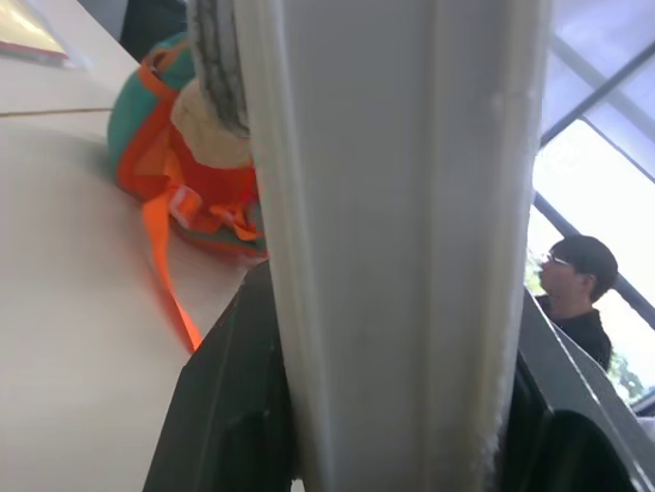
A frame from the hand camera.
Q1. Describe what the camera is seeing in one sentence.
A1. A pale, ridged object fills the middle of the view between dark gripper jaws, with a teal and orange bag-like item on a white surface to the left and a person by bright windows to the right.

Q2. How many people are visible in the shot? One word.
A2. One

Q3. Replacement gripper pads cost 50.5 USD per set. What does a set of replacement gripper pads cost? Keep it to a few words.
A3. 50.5 USD per set

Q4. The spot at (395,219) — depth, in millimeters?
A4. 57

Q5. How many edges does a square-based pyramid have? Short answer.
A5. Eight edges

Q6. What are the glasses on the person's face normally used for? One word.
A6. Vision

